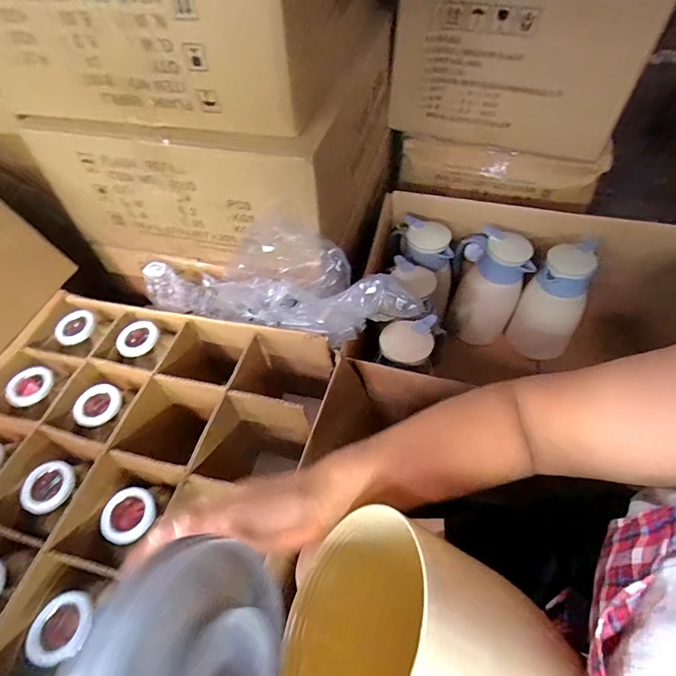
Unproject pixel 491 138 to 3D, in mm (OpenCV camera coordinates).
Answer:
(352, -457, 968)

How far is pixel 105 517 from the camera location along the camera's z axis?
473mm

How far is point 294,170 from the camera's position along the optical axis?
1.763 feet

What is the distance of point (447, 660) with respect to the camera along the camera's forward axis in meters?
0.24

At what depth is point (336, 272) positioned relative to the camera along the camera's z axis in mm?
684

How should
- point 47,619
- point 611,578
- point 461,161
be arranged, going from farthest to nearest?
point 461,161
point 47,619
point 611,578

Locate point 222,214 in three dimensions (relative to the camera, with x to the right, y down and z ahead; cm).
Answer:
(-17.2, -18.5, 63.3)

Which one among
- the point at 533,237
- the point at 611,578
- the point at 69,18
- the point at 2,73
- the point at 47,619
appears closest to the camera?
the point at 611,578

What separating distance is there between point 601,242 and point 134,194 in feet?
2.88

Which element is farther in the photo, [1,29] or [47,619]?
[1,29]

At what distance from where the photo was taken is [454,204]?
0.90m

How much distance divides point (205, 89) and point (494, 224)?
65.0cm

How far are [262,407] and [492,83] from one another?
80.5 centimetres

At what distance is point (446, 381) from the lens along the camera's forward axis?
615mm

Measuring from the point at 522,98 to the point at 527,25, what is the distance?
0.16 metres

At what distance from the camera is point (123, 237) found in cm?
73.8

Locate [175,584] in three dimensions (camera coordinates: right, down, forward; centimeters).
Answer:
(-8.6, 13.0, 22.4)

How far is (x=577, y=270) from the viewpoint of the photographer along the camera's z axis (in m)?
0.82

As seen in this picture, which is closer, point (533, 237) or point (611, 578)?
point (611, 578)

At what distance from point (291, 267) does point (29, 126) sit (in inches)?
16.65

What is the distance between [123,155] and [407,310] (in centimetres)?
46.6

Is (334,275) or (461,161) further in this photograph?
(461,161)

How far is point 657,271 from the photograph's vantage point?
0.89m
